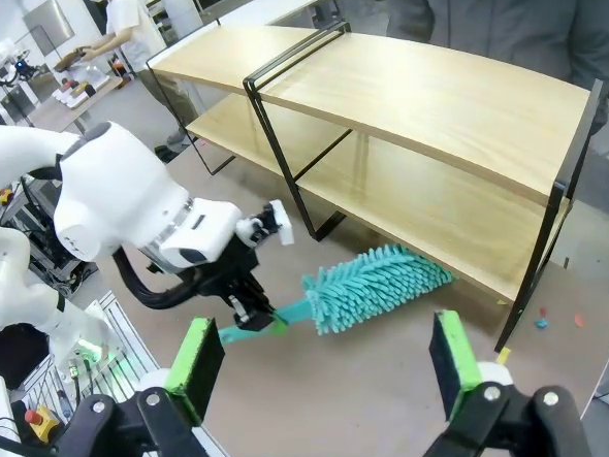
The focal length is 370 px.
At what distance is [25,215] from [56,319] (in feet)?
6.244

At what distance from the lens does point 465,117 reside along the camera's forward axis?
1.124 ft

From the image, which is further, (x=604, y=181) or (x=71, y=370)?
(x=604, y=181)

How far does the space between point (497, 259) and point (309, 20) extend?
124.31 inches

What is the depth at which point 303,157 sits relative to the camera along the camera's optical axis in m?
0.658

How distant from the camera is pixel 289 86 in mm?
472

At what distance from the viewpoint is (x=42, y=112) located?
2.190 metres

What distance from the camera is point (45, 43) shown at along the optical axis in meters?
4.551

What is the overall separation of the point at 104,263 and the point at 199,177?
0.348 metres

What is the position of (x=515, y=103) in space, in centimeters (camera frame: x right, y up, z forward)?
(22.3, 13.3, 33.6)

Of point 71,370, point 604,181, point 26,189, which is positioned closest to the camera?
point 71,370

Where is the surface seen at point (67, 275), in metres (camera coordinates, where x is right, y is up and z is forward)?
(-1.577, -0.314, 2.125)

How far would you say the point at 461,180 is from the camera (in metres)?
0.525

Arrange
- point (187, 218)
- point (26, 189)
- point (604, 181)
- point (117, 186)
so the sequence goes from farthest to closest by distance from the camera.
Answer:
point (26, 189) > point (604, 181) > point (187, 218) > point (117, 186)

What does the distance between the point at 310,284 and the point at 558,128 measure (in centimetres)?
37.6

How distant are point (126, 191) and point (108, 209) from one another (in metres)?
0.027

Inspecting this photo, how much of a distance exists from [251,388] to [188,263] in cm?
30.5

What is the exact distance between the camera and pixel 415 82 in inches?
15.85

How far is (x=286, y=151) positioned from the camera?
685 mm

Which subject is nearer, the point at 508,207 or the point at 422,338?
the point at 508,207

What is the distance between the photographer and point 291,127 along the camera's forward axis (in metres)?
0.732

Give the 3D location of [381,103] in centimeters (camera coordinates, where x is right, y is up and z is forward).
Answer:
(8.5, 13.8, 39.2)

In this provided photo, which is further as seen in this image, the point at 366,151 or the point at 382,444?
the point at 366,151
